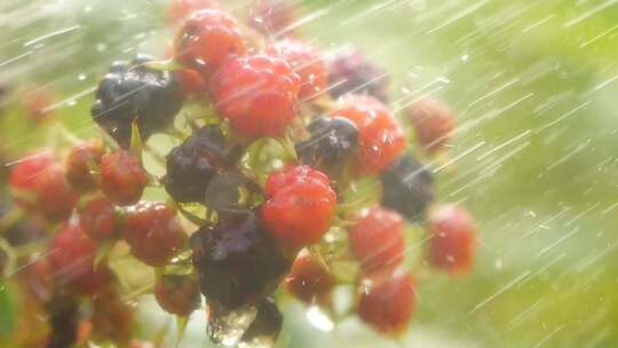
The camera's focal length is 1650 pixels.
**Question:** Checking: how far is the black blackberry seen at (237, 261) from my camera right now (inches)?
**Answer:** The black blackberry seen at (237, 261) sits about 10 inches away.

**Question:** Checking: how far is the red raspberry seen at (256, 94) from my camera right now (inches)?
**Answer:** The red raspberry seen at (256, 94) sits about 10 inches away.

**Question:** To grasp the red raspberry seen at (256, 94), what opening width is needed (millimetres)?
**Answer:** 14 millimetres or so.

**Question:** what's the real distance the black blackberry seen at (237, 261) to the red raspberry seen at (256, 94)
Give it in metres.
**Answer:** The distance is about 0.03 metres.

